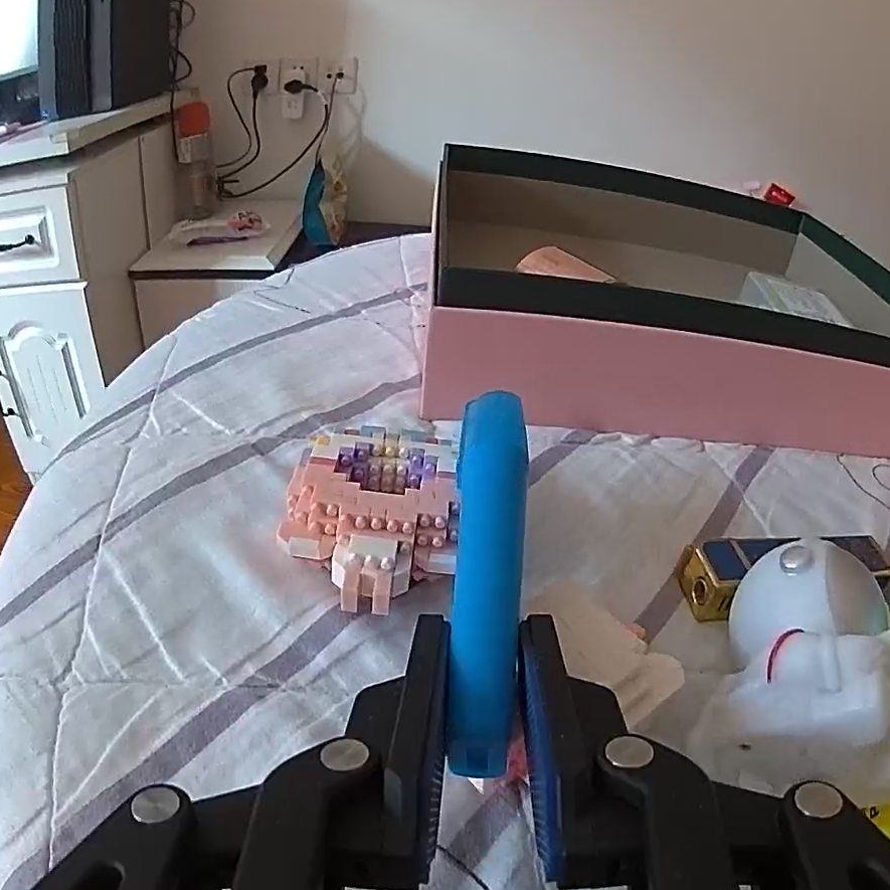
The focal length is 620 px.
Q1. To land on the blue case at 494,460, should the pink box at 740,319 move up or down on screen? Format: JSON
A1. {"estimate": "down"}

Q2. Thinking about the blue case at 494,460, would the pink box at 740,319 need to go farther away from the camera or closer to the camera to end up in the same spot? Format: JSON
A2. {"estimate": "closer"}

Q3. Which side of the image would the pink box at 740,319 move toward on its way to the blue case at 494,460, the left or the right? Format: JSON
A3. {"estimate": "left"}

